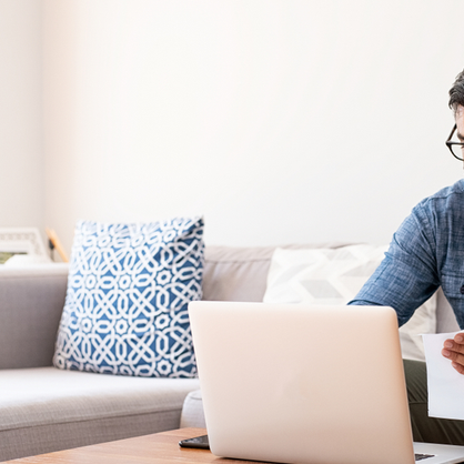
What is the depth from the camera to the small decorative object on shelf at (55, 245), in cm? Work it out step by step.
Edges: (46, 228), (64, 262)
True size across the line of sight ≈ 15.4 cm
Size in the image = sqrt((64 - 46)^2 + (262 - 228)^2) = 38 px
Focal length ≈ 880 px
Depth = focal length * true size / size in the image = 880 * 15.4 / 38 = 356.6 cm
